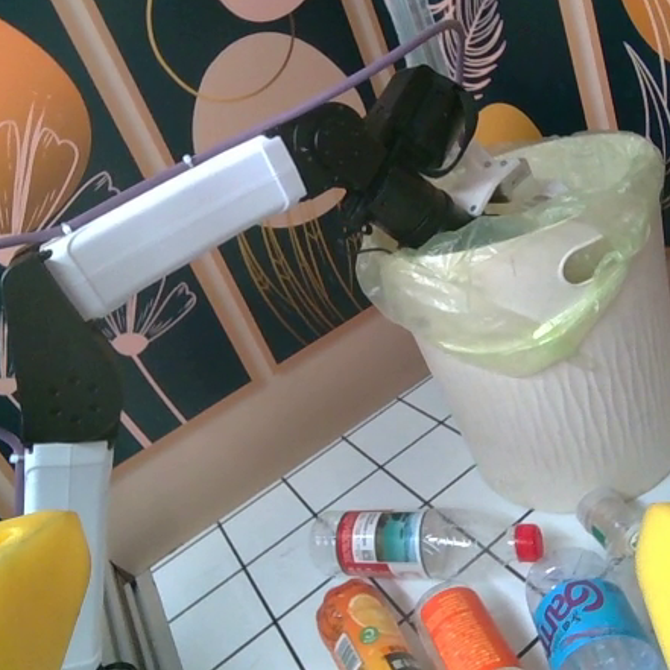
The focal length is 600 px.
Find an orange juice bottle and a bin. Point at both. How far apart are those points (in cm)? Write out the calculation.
Orange juice bottle: at (363, 637), depth ≈ 47.3 cm
Bin: at (579, 414), depth ≈ 51.3 cm
Offset across the image ≈ 25.3 cm
Depth offset = 51.3 − 47.3 = 4.0 cm
Distance = √(offset across the image² + depth offset²) = √(25.3² + 4.0²) = 25.6 cm
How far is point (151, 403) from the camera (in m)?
0.789
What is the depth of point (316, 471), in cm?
79.6
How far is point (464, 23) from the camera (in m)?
0.806
